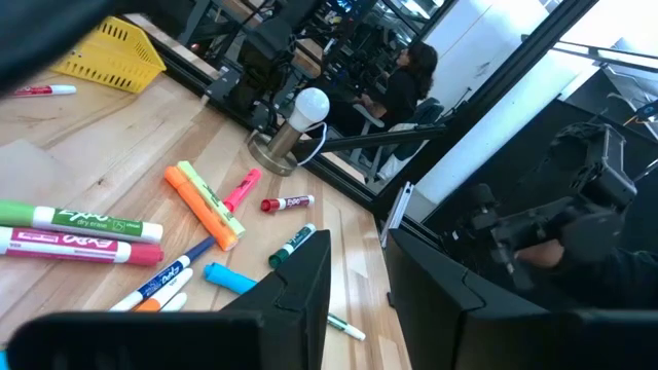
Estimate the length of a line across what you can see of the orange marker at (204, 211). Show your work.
Actual span ≈ 12.2 cm
Opposite edges: (168, 167), (233, 247)
Span in pixels = sqrt((233 - 168)^2 + (247 - 167)^2) = 103 px
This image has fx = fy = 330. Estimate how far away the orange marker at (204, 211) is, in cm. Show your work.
Distance from the camera = focal length * actual span / span in pixels = 330 * 12.2 / 103 = 39.1 cm
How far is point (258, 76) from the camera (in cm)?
58.9
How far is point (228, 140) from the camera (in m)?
0.560
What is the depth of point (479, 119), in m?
0.641
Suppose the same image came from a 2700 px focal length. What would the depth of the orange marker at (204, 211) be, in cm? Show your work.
Distance from the camera = focal length * actual span / span in pixels = 2700 * 12.2 / 103 = 319.8 cm
